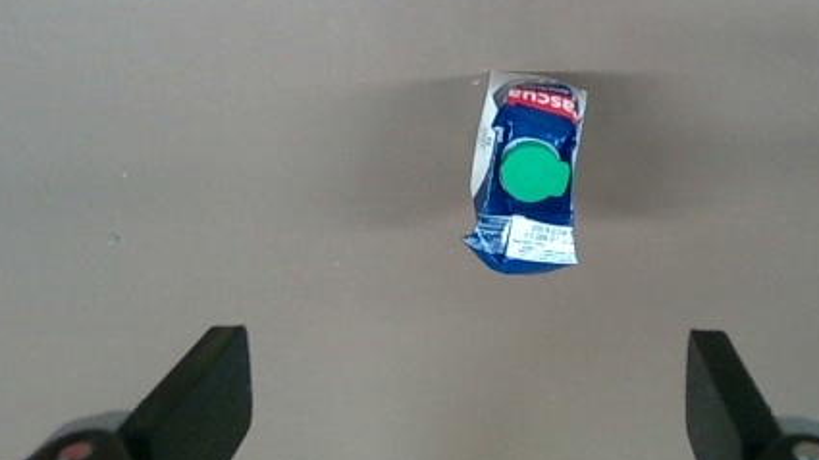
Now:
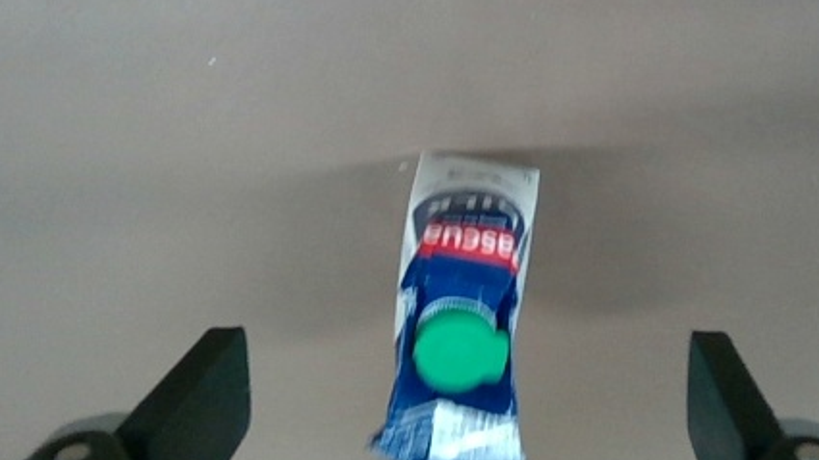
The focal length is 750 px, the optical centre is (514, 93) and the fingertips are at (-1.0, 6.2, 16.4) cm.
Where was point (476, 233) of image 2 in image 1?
[547, 96]
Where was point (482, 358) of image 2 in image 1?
[550, 177]
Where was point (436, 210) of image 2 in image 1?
[514, 85]
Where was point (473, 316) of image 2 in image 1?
[545, 147]
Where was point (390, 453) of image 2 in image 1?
[479, 244]
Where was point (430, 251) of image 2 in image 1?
[514, 101]
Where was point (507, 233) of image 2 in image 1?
[569, 100]
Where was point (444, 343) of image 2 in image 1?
[522, 165]
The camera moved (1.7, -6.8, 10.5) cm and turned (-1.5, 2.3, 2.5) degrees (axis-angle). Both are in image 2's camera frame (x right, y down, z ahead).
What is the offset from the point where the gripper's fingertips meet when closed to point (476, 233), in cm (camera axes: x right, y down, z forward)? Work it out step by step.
Match in image 1: (547, 96)
Lens distortion: small
Corrected for the turn = (547, 96) rotated by (1.5, -2.3, -2.5) degrees = (517, 76)
Disparity in y = 76 - 233 = -157 px
Pixels from centre = 76 - 93 = -17 px
Depth = (focal length * move down - pixels from centre * move ahead) / disparity = (750 * (-6.8) - (-17) * 10.5) / (-157) = (-5100 - (-178.5)) / (-157) = -4921.5 / (-157) = 31.3 cm
Right of the camera = (x - centre x) * depth / focal length = (476 - 514) * 31.3 / 750 = -1.6 cm
Down from the camera = (y - centre y) * depth / focal length = (233 - 93) * 31.3 / 750 = 5.8 cm
From the fingertips = (right, down, depth) - fingertips = (-1.6, 5.8, 31.3) - (-1.0, 6.2, 16.4) = (-0.6, -0.4, 14.9) cm
Between the fingers? no
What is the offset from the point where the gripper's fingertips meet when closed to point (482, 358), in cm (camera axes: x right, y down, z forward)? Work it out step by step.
Match in image 1: (550, 177)
Lens distortion: small
Corrected for the turn = (550, 177) rotated by (1.5, -2.3, -2.5) degrees = (523, 156)
Disparity in y = 156 - 358 = -202 px
Pixels from centre = 156 - 93 = 63 px
Depth = (focal length * move down - pixels from centre * move ahead) / disparity = (750 * (-6.8) - 63 * 10.5) / (-202) = (-5100 - 661.5) / (-202) = -5761.5 / (-202) = 28.5 cm
Right of the camera = (x - centre x) * depth / focal length = (482 - 514) * 28.5 / 750 = -1.2 cm
Down from the camera = (y - centre y) * depth / focal length = (358 - 93) * 28.5 / 750 = 10.1 cm
From the fingertips = (right, down, depth) - fingertips = (-1.2, 10.1, 28.5) - (-1.0, 6.2, 16.4) = (-0.2, 3.9, 12.1) cm
Between the fingers? no
